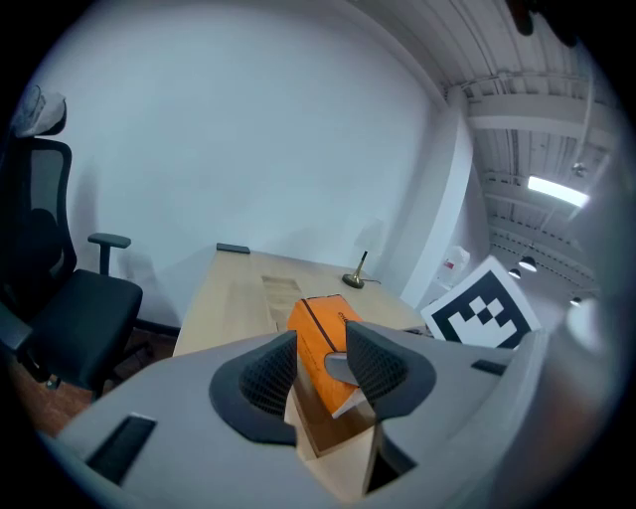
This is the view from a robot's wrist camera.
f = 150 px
(1) Judging from the image, how far is the surface at (302, 316) from the surface at (407, 310)?
Solution: Around 75.4 centimeters
(2) Where along the depth axis is the surface at (200, 185), counting from the camera?
Solution: Around 55.1 centimeters
(3) The surface at (278, 294) vs the surface at (302, 316): is the first one nearer the camera?
Solution: No
(4) Calculate the distance from the surface at (200, 185) to the surface at (278, 294).
Solution: Around 64.3 centimeters
(5) the depth at the surface at (279, 200)?
Solution: Around 74.2 centimeters
(6) Check whether the distance from the camera to the surface at (336, 131) is below 36 centimeters.
Solution: No
